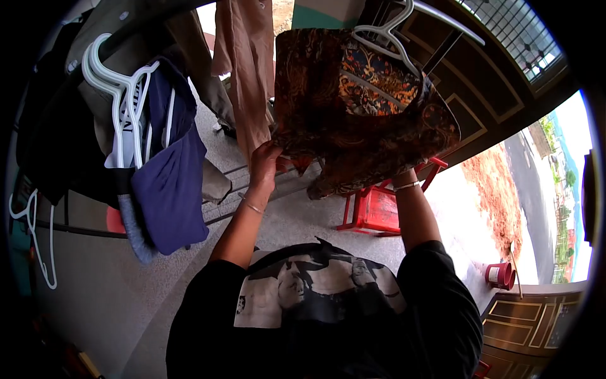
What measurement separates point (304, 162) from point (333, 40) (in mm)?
293

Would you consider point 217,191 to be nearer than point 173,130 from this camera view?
No

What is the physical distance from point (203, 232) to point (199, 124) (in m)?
1.55

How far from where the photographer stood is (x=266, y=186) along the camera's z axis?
38.4cm

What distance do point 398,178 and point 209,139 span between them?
152.6cm

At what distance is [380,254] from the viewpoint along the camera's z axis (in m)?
1.44

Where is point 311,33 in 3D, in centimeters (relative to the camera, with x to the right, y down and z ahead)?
(1.7, -30.1, 25.9)

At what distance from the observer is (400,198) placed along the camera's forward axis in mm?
389

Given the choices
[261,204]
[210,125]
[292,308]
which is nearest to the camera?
[292,308]

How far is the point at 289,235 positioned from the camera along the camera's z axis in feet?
4.55

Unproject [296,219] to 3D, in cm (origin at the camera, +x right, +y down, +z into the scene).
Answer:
(-4.2, 15.3, 140.7)

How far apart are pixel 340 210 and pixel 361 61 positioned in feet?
4.16

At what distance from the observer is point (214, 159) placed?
139.8 cm

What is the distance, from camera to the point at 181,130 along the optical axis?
0.852 feet

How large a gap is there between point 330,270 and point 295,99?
0.34 m

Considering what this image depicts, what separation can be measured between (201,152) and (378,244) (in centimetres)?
145.8

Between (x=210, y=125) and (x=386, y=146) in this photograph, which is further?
(x=210, y=125)

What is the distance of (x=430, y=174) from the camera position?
0.95 meters

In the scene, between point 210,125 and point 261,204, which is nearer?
point 261,204

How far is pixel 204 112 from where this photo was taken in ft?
5.06

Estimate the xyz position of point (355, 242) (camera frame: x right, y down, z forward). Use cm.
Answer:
(40.1, 34.1, 142.0)

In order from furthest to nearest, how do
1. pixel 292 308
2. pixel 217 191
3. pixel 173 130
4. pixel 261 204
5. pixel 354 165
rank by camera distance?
pixel 217 191 → pixel 354 165 → pixel 261 204 → pixel 173 130 → pixel 292 308

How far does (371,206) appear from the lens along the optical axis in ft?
3.80
